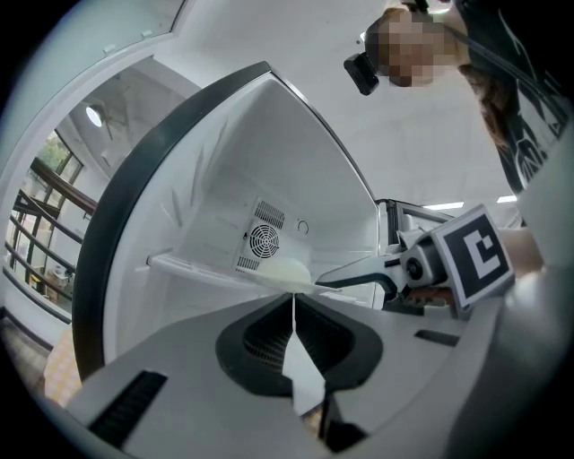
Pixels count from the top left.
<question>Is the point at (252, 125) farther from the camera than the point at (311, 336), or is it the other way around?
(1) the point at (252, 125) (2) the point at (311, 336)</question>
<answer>(1) the point at (252, 125)</answer>
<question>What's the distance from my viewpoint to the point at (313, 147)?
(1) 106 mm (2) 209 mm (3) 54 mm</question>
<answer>(2) 209 mm</answer>
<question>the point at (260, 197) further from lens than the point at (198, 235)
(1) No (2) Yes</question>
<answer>(2) Yes</answer>
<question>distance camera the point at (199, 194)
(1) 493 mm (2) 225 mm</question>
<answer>(2) 225 mm</answer>
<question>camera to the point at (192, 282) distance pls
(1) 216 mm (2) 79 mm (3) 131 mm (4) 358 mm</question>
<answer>(1) 216 mm</answer>
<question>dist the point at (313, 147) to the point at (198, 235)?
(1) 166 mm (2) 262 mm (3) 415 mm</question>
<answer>(2) 262 mm</answer>
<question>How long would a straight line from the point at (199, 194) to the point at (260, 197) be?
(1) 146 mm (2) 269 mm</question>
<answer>(1) 146 mm</answer>
